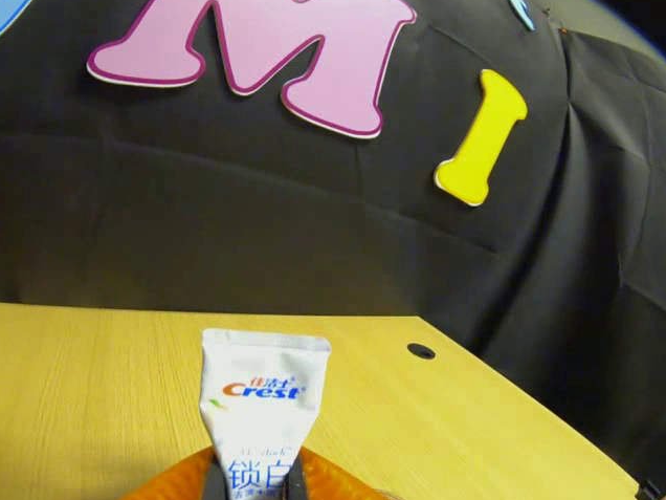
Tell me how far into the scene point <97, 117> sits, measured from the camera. About 25 cm
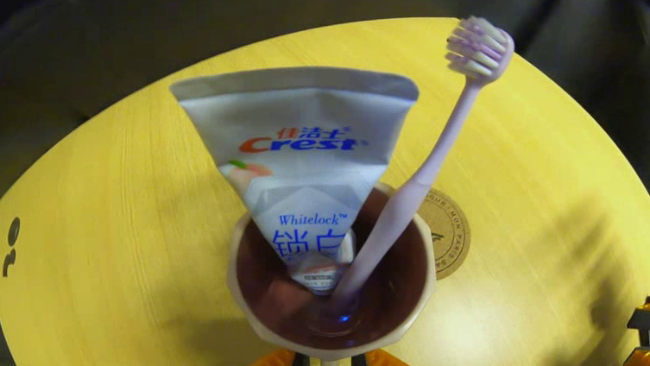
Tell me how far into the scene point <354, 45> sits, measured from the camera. About 37 cm
